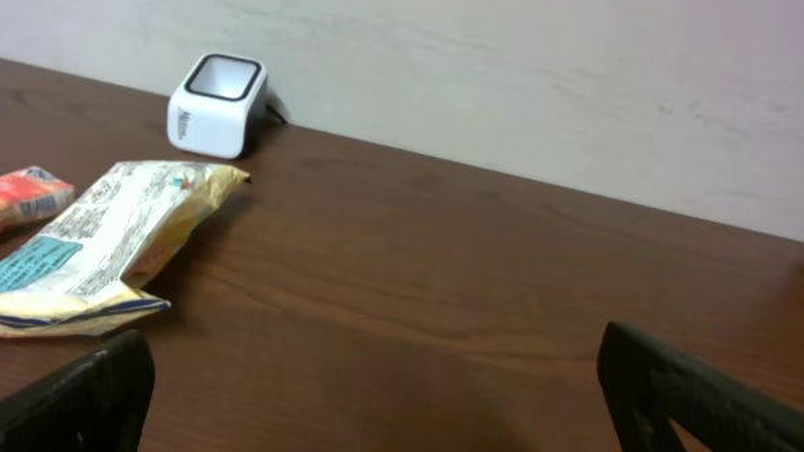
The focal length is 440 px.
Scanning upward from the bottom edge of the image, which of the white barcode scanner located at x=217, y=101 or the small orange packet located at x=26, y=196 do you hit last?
The white barcode scanner.
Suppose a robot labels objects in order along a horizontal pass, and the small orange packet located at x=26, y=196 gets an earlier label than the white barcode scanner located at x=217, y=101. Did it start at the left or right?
Left.
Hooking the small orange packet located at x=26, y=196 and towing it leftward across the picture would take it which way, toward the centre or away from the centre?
Away from the centre.
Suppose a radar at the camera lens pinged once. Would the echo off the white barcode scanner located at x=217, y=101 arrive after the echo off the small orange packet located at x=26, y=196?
Yes.
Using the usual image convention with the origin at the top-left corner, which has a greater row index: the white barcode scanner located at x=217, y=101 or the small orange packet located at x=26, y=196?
The small orange packet.
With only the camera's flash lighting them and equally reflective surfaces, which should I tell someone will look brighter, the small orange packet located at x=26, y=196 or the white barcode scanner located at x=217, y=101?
The small orange packet.
